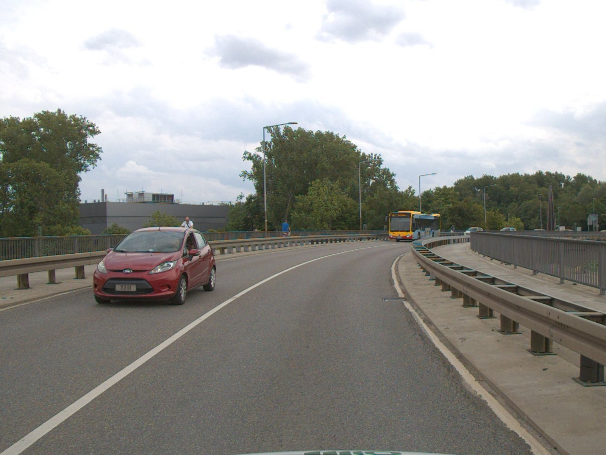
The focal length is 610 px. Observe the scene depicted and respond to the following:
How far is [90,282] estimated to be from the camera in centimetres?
1509

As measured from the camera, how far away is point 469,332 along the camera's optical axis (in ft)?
27.3

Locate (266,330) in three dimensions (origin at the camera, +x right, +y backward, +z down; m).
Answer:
(-0.53, -8.75, 1.40)

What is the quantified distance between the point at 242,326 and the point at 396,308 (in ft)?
11.5

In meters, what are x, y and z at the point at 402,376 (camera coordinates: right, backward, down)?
(1.01, -6.20, 1.45)

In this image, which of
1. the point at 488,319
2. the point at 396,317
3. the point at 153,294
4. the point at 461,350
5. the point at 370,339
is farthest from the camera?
the point at 153,294

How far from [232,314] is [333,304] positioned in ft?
7.61

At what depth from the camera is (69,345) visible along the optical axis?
743 cm

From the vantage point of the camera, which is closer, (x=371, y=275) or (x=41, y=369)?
(x=41, y=369)

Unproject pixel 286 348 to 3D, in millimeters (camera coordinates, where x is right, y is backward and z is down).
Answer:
(-199, -7551, 1419)

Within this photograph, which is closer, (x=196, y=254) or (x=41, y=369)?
(x=41, y=369)

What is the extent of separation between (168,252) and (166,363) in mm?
6000

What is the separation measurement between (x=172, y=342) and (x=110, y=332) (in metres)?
1.28

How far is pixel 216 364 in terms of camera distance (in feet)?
21.7

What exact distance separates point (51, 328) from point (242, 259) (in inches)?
693

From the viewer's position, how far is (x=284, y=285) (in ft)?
50.0

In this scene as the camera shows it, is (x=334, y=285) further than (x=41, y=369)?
Yes

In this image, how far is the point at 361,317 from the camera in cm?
1011

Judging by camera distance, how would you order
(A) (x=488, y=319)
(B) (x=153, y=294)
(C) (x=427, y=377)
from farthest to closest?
(B) (x=153, y=294)
(A) (x=488, y=319)
(C) (x=427, y=377)

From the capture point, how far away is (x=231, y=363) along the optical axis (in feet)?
22.0

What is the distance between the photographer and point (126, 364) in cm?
656

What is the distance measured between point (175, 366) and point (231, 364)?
23.3 inches

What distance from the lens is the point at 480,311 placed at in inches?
391
